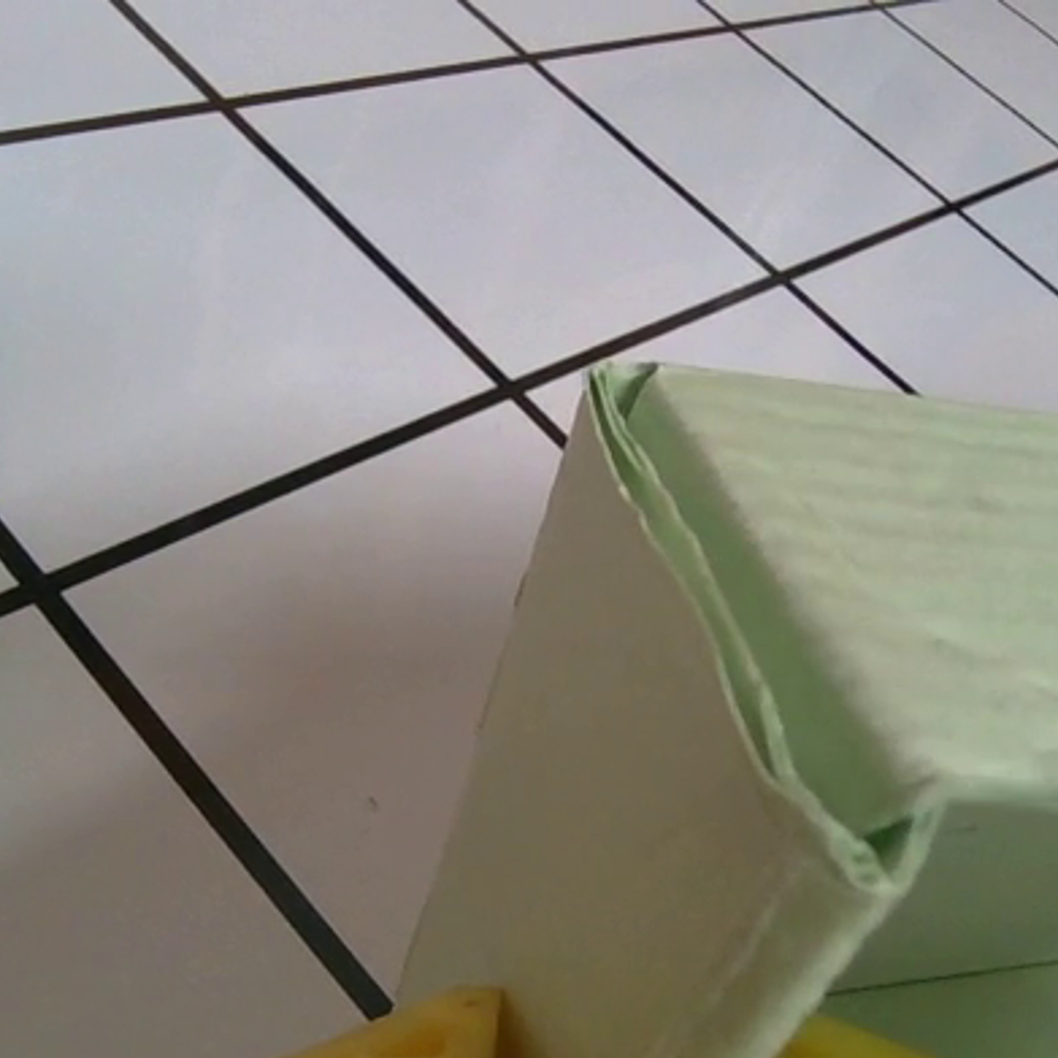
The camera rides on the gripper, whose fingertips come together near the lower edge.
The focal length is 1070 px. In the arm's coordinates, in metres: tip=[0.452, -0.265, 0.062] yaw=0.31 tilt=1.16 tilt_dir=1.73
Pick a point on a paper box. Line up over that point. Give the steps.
Paper box: pixel (959, 710)
Spot straight below the gripper: (600, 1045)
Error right in the picture ≈ 0.005 m
Error up in the picture ≈ 0.005 m
Picture right, in the arm's axes = (cos(yaw), sin(yaw)) = (cos(0.31), sin(0.31)) = (0.952, 0.305)
Picture up, in the arm's axes = (-sin(yaw), cos(yaw)) = (-0.305, 0.952)
Move = error right × picture right + error up × picture up = 0.005 × (0.952, 0.305) + 0.005 × (-0.305, 0.952) = (0.003, 0.006) m
New position = tip + move = (0.452, -0.265) + (0.003, 0.006) = (0.455, -0.259) m
Distance to move = √(0.003² + 0.006²) = 0.007 m
Lined up before moving (within 0.02 m)? 0.007 < 0.02, so yes
